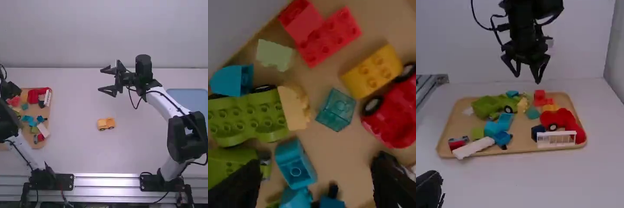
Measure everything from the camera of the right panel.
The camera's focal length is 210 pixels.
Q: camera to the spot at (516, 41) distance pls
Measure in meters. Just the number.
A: 0.479
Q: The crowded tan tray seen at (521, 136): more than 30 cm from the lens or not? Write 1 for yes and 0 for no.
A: 1
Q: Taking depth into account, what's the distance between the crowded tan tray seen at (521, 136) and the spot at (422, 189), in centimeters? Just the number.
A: 47.7
